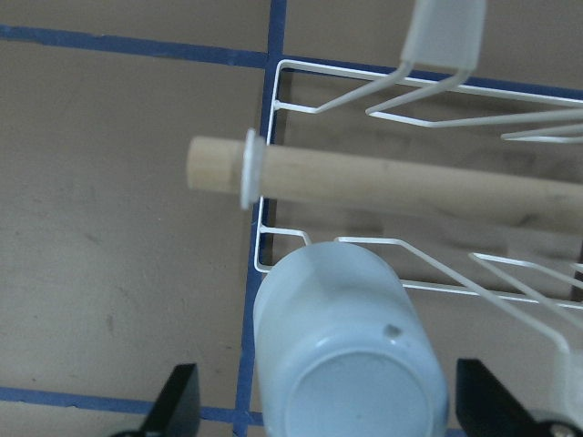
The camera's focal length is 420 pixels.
The point at (5, 259) and the point at (520, 213): which of them is farther from the lens?
Answer:
point at (5, 259)
Estimate the distance from the camera to the point at (471, 155). Use centimetres. No need to be exact. Just the number.
Answer:
27
Report the depth value at the point at (285, 167). Use centimetres. No need to be exact. Just the number.
Answer:
10
how far is the point at (471, 155) from the point at (445, 409) in real life
Use centimetres. No need to be exact. Just the number.
Answer:
19
How much distance separates the camera from the point at (392, 415) (centimetres)? No need to be exact. Just the number.
Answer:
12
How far off is the point at (445, 409) from whoever took this picture (centimetres)? No need to be exact. Just the number.
Answer:
13
Let me check the distance from the point at (525, 359) to the point at (5, 259). Use centimetres. No need to be exact. Just the number.
Answer:
36
Taking 10cm as the threshold, is the point at (525, 359) beyond it from the camera? Write 1 for yes and 0 for no.
Answer:
1
